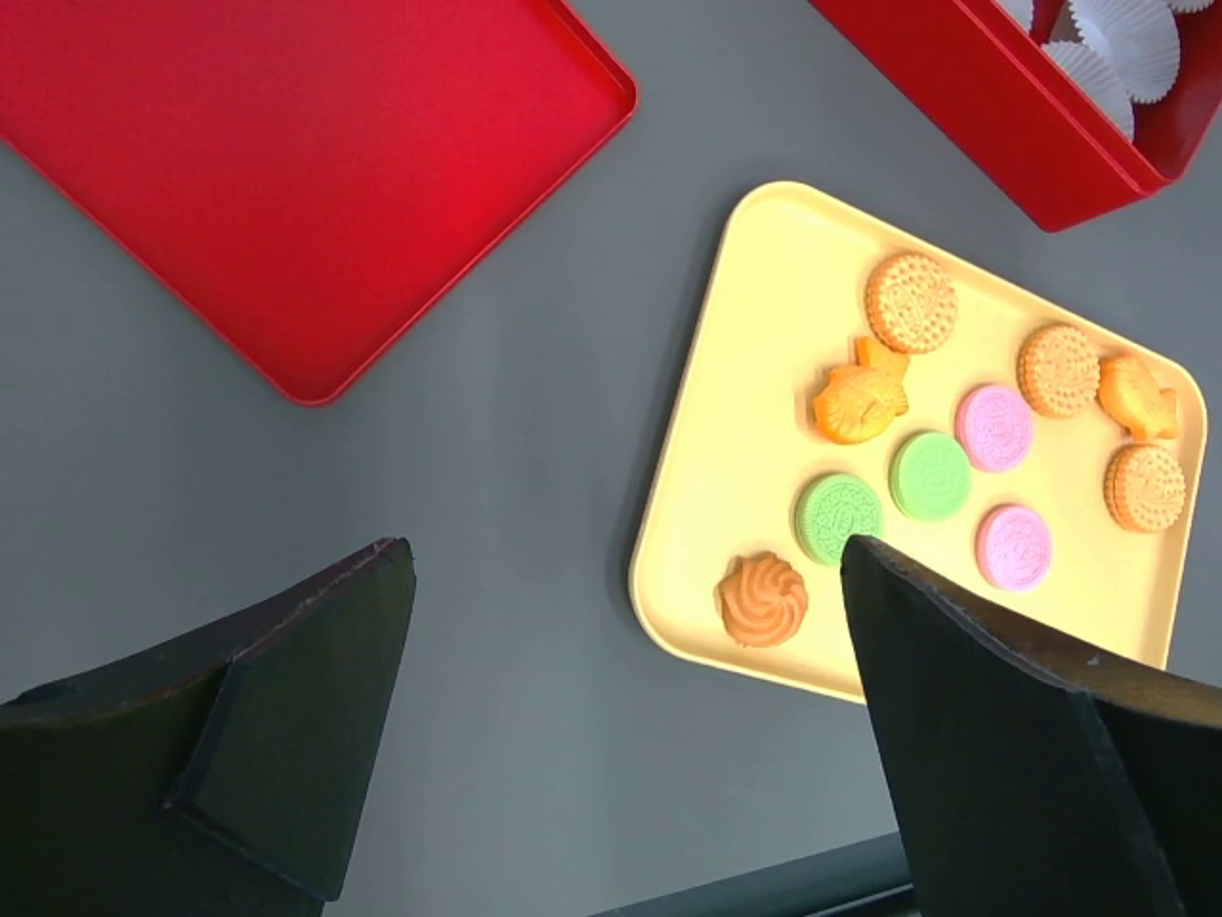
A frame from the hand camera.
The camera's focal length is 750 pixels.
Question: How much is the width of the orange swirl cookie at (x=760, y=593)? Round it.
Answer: Around 4 centimeters across.

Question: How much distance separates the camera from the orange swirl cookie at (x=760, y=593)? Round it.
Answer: Estimated at 33 centimeters.

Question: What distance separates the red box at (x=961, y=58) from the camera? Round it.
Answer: It's about 34 centimeters away.

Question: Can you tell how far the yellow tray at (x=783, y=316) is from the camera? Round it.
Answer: Depth: 35 centimeters.

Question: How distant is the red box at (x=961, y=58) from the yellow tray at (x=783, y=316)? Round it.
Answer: Somewhere around 14 centimeters.

